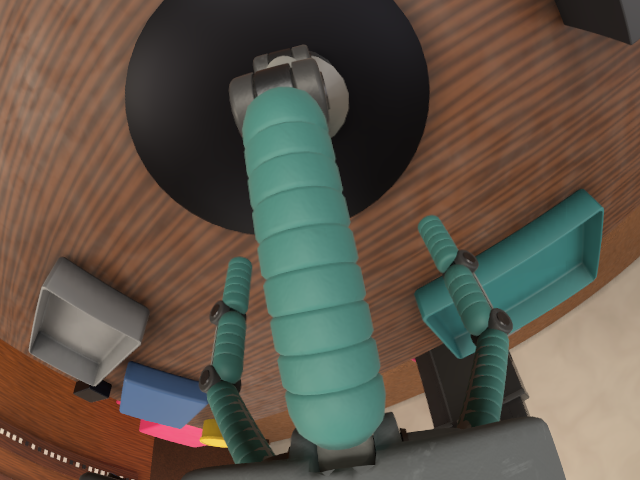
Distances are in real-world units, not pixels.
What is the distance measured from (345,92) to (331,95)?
0.013 meters

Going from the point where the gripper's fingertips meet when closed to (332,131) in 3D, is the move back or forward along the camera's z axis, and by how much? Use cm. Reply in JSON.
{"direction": "forward", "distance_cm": 3.3}

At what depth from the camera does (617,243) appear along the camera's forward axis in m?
1.651

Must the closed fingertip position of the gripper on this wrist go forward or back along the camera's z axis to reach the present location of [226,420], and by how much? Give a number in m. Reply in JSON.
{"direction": "back", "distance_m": 0.062}

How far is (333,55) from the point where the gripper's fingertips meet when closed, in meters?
0.113

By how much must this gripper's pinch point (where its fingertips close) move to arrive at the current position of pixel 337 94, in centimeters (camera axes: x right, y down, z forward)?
(1.0, -7.0, 1.3)

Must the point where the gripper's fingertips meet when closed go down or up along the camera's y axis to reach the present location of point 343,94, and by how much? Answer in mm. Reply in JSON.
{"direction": "up", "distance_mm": 72}

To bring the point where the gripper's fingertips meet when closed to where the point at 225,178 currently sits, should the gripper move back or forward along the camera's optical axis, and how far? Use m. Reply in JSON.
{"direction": "forward", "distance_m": 0.085}

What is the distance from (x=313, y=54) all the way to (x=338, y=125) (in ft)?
0.172

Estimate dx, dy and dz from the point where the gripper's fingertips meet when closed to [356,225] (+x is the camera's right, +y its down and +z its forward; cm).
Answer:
(3.9, 0.8, 16.9)

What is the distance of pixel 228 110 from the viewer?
0.221m

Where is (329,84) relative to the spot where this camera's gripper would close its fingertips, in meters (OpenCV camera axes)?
(0.005, -0.074, 0.007)

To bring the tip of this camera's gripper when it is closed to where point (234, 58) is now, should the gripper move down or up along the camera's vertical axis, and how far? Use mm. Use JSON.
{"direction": "up", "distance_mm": 107}

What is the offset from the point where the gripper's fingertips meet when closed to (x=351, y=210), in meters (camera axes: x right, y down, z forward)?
(0.029, -0.005, 0.128)

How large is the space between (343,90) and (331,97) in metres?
0.012

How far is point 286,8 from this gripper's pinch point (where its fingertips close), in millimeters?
137

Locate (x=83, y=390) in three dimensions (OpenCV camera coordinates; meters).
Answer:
(-0.576, 0.367, 0.551)

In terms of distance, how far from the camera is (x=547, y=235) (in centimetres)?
33.3

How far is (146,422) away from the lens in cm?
144.4

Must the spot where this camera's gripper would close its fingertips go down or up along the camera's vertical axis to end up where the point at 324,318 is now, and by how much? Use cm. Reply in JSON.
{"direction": "down", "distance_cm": 3.5}
